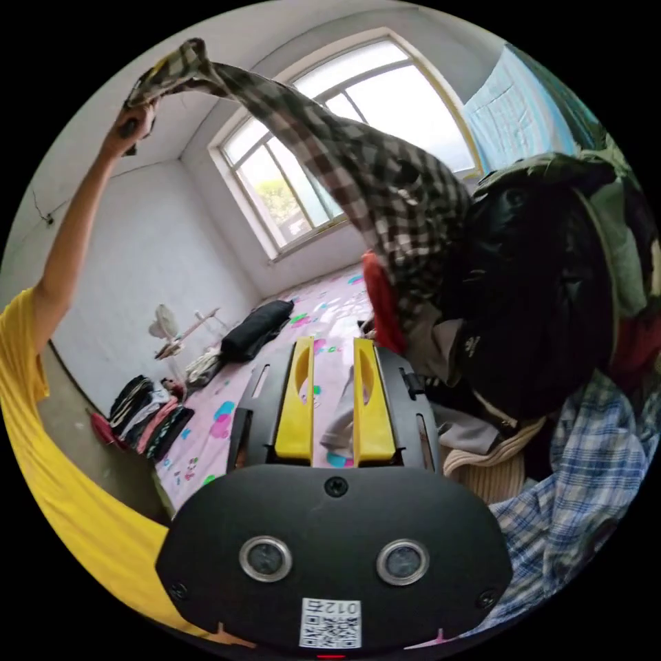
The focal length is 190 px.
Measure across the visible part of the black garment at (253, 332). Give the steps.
Actual span ≈ 56.8 cm
Edges: (225, 359), (287, 301)
Apparent span = √((287 - 225)² + (359 - 301)²) = 85 px
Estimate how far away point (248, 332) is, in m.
1.08
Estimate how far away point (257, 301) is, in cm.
239.2
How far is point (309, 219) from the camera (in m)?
1.76
